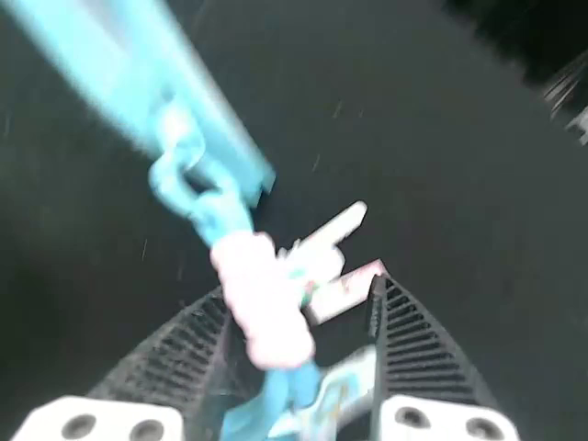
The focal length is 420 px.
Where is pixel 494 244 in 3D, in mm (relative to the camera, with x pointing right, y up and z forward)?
(165, -24, 337)

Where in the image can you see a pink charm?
(262,313)

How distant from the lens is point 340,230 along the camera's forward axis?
0.309 m

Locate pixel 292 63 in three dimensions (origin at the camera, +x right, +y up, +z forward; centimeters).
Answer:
(0.3, 12.5, 34.5)

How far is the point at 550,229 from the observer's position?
353mm

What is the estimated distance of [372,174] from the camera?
13.04 inches

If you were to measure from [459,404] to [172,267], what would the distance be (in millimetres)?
224

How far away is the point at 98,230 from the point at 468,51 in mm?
355

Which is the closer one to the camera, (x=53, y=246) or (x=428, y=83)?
(x=53, y=246)

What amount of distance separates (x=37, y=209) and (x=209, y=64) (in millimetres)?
161

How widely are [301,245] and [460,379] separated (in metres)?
0.214

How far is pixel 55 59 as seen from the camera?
0.981 ft

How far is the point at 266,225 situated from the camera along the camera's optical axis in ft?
0.979

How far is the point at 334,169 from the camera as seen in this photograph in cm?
32.5

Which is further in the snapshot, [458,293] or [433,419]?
[458,293]

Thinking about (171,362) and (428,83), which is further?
(428,83)

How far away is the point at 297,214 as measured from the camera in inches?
12.06

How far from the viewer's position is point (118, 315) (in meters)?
0.259
